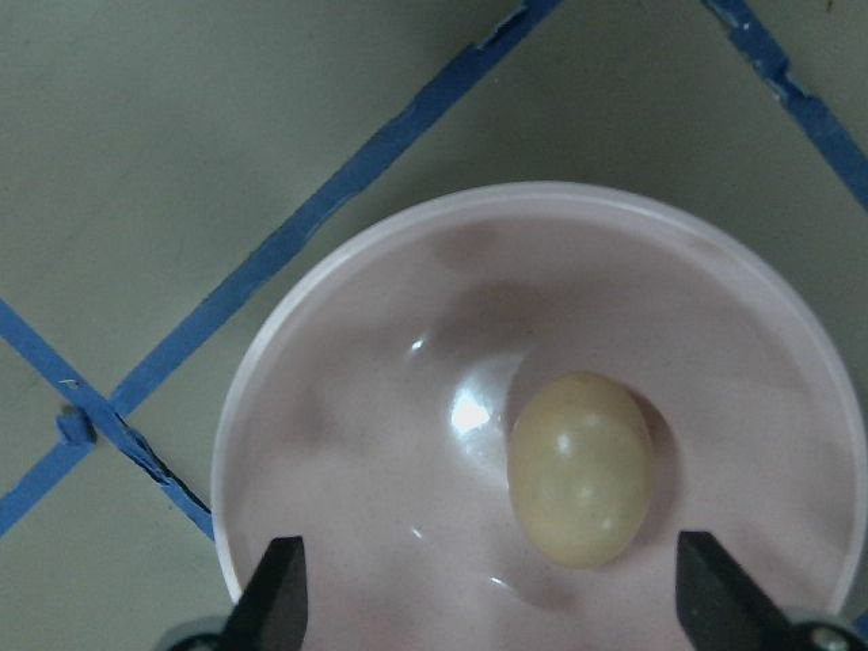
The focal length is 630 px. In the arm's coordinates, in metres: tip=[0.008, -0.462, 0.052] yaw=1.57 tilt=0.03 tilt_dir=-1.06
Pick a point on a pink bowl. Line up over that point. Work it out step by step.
Pink bowl: pixel (384, 383)
Going straight down, the gripper lands at: (481, 486)
Error right in the picture ≈ -0.029 m
Error up in the picture ≈ 0.036 m
Picture right, in the arm's axes = (cos(yaw), sin(yaw)) = (cos(1.57), sin(1.57)) = (0.001, 1.000)
Picture up, in the arm's axes = (-sin(yaw), cos(yaw)) = (-1.000, 0.001)
Move = error right · picture right + error up · picture up = -0.029 · (0.001, 1.000) + 0.036 · (-1.000, 0.001) = (-0.036, -0.029) m
Goal = tip + move = (0.008, -0.462) + (-0.036, -0.029) = (-0.028, -0.491) m
Length of the move = √((-0.036)² + (-0.029)²) = 0.046 m
Lined up before moving (within 0.02 m)? 0.046 ≥ 0.02, so no
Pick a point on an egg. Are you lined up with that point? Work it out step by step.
Egg: pixel (579, 457)
Going straight down, the gripper lands at: (481, 486)
Error right in the picture ≈ 0.028 m
Error up in the picture ≈ 0.016 m
Picture right, in the arm's axes = (cos(yaw), sin(yaw)) = (cos(1.57), sin(1.57)) = (0.001, 1.000)
Picture up, in the arm's axes = (-sin(yaw), cos(yaw)) = (-1.000, 0.001)
Move = error right · picture right + error up · picture up = 0.028 · (0.001, 1.000) + 0.016 · (-1.000, 0.001) = (-0.016, 0.028) m
Goal = tip + move = (0.008, -0.462) + (-0.016, 0.028) = (-0.008, -0.434) m
Length of the move = √((-0.016)² + 0.028²) = 0.032 m
Lined up (within 0.02 m)? 0.032 ≥ 0.02, so no
